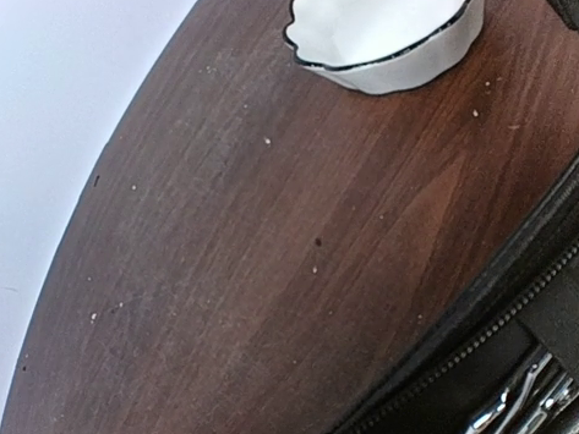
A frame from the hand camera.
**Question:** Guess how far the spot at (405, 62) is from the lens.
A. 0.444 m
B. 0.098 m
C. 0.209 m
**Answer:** C.

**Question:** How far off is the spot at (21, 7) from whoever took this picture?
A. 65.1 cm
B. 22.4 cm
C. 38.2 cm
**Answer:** C.

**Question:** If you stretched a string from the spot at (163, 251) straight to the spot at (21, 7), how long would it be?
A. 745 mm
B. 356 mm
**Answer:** B.

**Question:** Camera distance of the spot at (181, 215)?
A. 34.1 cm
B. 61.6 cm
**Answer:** A.

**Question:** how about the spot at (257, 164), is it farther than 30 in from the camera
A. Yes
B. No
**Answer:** B.

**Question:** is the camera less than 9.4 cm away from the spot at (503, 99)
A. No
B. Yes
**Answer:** A.

